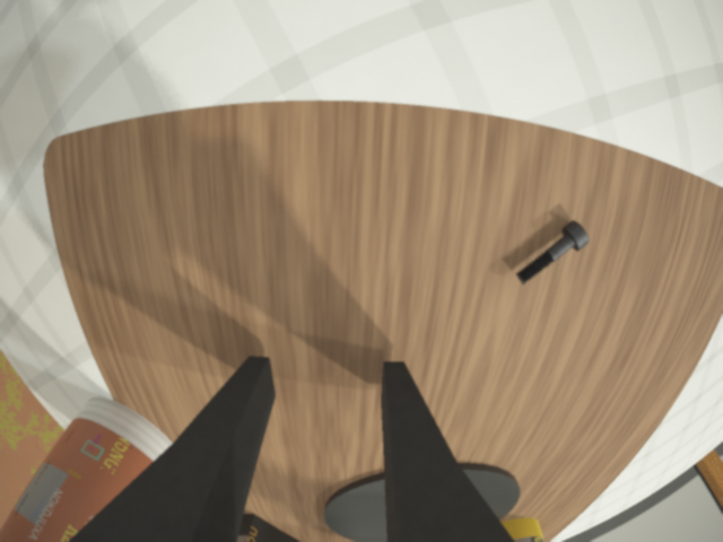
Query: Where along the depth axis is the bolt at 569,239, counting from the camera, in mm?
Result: 74 mm.
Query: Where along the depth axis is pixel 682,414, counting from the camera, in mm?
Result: 120 mm.
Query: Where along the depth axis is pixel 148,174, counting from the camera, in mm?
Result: 74 mm.
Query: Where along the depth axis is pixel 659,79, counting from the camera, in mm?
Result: 58 mm.
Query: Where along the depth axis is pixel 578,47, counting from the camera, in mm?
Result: 58 mm.
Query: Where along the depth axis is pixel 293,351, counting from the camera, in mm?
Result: 96 mm.
